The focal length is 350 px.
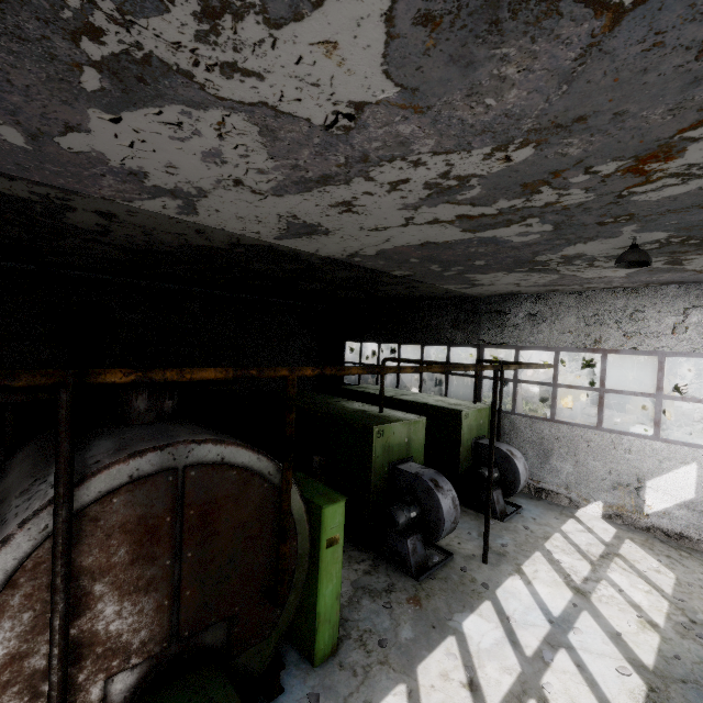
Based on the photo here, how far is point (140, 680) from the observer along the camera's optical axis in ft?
11.9

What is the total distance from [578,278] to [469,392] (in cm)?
2294

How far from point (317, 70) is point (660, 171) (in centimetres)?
379

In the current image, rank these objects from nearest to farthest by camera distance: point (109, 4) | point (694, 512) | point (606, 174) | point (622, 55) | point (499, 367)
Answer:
1. point (109, 4)
2. point (622, 55)
3. point (606, 174)
4. point (499, 367)
5. point (694, 512)

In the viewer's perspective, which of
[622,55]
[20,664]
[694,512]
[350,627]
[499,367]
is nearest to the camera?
[622,55]

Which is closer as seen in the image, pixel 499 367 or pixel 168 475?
pixel 168 475

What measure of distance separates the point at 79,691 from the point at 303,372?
3634 millimetres

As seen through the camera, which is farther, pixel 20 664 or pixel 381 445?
pixel 381 445

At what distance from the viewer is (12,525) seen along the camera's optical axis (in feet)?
9.77

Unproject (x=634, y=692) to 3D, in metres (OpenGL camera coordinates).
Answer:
(4.13, -4.98, -5.14)

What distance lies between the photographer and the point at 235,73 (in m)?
2.69

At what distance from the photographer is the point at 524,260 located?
7.81m

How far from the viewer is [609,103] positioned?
2.82 metres

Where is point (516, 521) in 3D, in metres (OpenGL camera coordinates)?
(4.77, -4.90, -10.14)

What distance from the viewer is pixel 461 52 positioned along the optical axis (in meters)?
2.40

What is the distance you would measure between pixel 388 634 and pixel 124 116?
7.97 m

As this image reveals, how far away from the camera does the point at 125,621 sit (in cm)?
349

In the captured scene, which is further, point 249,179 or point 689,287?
point 689,287

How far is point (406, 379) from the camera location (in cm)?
2502

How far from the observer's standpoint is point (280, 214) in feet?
18.6

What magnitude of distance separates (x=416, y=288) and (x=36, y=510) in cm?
1104

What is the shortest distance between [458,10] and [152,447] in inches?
171

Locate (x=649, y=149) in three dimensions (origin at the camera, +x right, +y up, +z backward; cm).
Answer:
(290, 196, -341)
